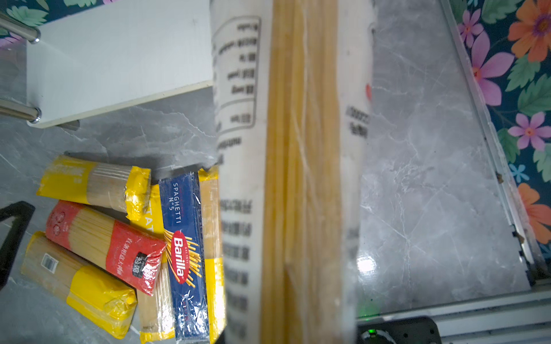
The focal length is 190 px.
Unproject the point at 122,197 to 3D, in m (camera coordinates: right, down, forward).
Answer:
(-0.302, 0.054, 0.352)

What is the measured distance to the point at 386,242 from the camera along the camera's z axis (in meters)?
0.334

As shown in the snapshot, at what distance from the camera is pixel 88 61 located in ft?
1.225

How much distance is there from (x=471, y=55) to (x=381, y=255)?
16.24 inches

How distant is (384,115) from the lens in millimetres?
355

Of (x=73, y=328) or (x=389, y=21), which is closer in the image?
(x=389, y=21)

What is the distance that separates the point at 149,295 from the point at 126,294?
7.1 cm

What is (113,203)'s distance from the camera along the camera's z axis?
36.0 centimetres

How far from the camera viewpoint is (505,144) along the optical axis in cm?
35.6

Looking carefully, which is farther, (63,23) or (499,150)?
(63,23)

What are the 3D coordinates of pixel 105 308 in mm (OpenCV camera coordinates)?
(-338, 248, 359)

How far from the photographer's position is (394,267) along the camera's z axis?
32.9cm

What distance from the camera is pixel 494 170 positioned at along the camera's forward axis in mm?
327

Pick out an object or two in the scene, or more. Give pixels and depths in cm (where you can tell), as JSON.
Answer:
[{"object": "blue Barilla spaghetti box", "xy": [184, 252], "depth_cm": 34.1}, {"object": "clear red-ended spaghetti bag", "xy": [297, 149]}]

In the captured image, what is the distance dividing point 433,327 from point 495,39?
467mm

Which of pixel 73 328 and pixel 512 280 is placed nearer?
pixel 512 280

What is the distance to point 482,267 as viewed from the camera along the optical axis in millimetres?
311

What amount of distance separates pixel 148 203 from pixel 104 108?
0.614 feet
